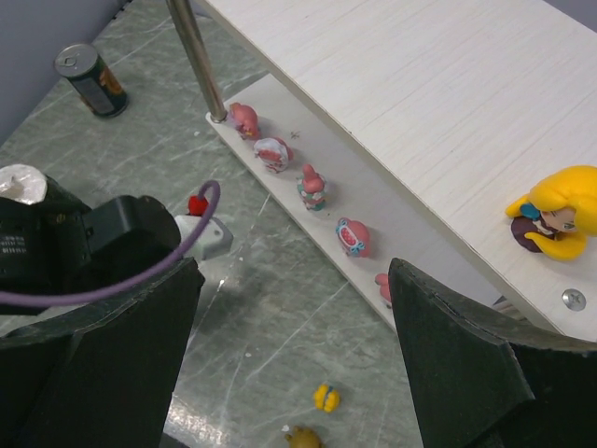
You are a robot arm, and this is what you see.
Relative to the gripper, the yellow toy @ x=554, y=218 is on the right.
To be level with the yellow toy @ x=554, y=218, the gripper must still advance 3 cm.
